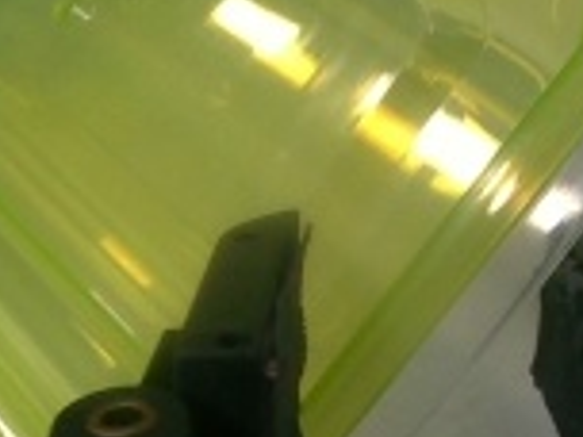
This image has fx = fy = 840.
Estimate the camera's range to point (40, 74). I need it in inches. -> 6.8
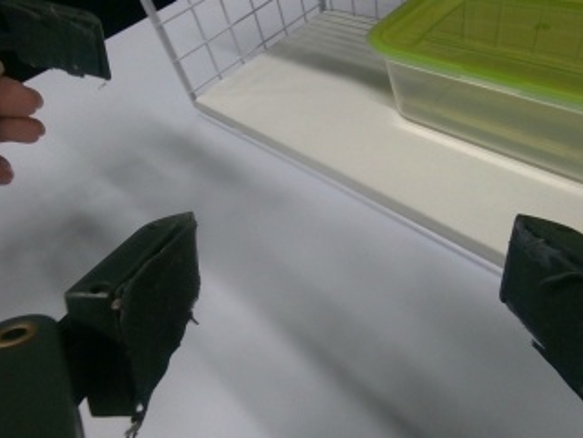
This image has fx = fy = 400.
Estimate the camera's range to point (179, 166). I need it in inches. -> 11.1
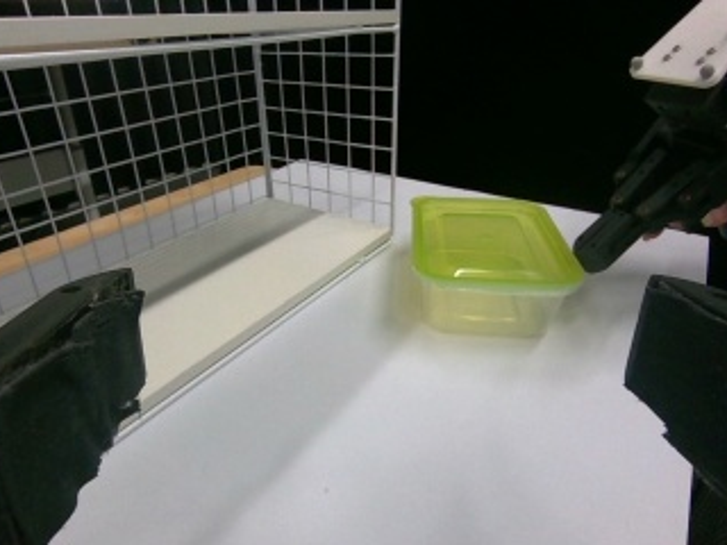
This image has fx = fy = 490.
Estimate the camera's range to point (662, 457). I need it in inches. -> 10.2
